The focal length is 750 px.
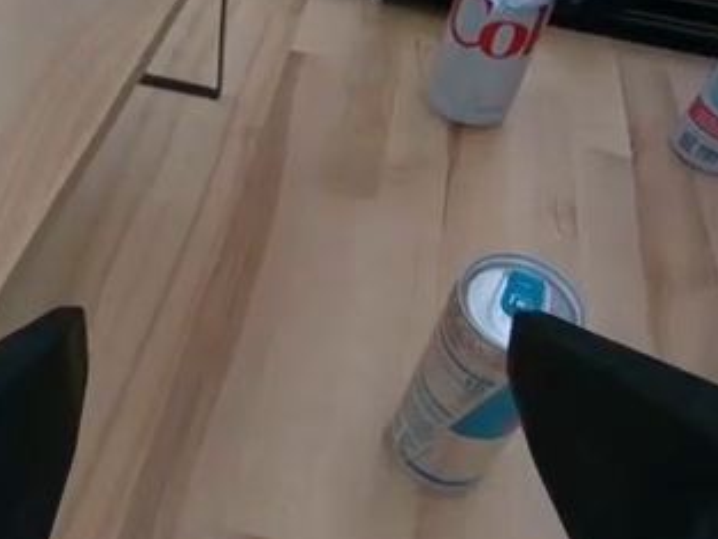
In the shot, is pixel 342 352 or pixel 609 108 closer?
pixel 342 352

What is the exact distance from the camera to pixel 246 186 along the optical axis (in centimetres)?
50.9

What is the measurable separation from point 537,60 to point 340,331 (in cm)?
34.7

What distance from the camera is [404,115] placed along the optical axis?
586 mm

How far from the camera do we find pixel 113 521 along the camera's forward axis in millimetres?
356

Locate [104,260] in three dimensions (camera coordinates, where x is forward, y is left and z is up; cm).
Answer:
(45.0, 16.0, 0.5)

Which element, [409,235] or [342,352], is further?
[409,235]

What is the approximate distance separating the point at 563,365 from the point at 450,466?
289mm

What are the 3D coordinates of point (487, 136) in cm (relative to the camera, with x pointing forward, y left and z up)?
(58.6, -9.7, 10.3)

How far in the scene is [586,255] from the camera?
1.723 ft

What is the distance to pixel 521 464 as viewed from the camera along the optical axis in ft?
1.377

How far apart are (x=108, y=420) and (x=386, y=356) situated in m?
0.162

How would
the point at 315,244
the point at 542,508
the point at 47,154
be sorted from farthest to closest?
the point at 315,244 > the point at 542,508 > the point at 47,154

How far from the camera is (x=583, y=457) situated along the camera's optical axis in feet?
0.312

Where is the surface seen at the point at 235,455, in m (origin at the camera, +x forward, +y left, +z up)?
(0.390, 0.066, -0.097)

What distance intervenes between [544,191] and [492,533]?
0.259 meters

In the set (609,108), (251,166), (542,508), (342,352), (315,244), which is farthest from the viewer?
(609,108)

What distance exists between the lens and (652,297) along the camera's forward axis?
0.514 metres

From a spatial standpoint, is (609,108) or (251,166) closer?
(251,166)

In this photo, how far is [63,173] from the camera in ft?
0.964

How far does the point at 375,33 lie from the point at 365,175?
0.593 ft

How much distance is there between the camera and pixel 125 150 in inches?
20.13

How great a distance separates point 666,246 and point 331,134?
0.807 ft
